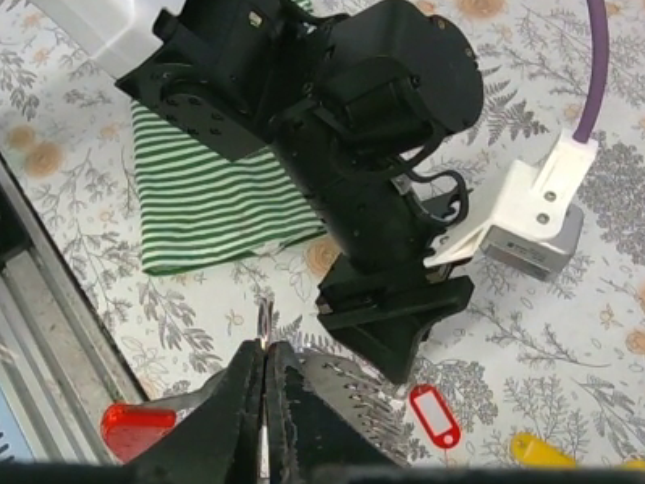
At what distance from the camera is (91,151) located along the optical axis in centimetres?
58.4

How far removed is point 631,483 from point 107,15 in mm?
287

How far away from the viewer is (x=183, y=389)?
0.472 metres

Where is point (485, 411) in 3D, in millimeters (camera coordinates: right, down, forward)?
(116, 121, 456)

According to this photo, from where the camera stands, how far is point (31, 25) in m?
0.669

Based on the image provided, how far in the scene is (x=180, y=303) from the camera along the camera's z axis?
0.506m

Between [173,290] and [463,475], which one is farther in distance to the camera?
[173,290]

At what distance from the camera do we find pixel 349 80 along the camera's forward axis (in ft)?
0.945

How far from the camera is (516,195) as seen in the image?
324mm

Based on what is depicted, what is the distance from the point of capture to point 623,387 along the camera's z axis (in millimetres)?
460

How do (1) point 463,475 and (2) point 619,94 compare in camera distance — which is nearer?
(1) point 463,475

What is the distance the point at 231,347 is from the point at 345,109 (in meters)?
0.249

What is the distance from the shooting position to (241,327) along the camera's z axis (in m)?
0.495

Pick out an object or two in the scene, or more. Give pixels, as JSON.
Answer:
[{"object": "red curved strap", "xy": [138, 428]}, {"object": "thin greyish keyring", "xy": [262, 331]}]

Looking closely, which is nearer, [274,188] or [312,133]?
[312,133]

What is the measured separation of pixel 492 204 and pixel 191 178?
11.97 inches

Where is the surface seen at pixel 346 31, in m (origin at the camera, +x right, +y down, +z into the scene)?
(0.011, -0.098, 0.301)

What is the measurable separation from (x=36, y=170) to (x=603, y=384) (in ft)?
1.678
